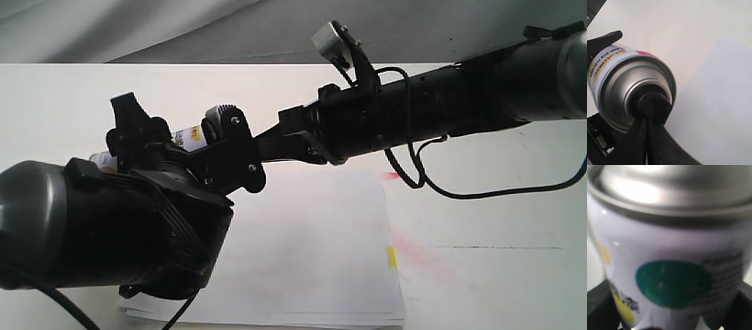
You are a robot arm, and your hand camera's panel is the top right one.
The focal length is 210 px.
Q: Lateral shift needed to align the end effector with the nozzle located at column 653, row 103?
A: Right by 4 millimetres
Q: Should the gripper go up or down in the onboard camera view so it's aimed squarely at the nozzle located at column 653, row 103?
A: Up
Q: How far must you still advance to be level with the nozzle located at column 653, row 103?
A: 16 millimetres
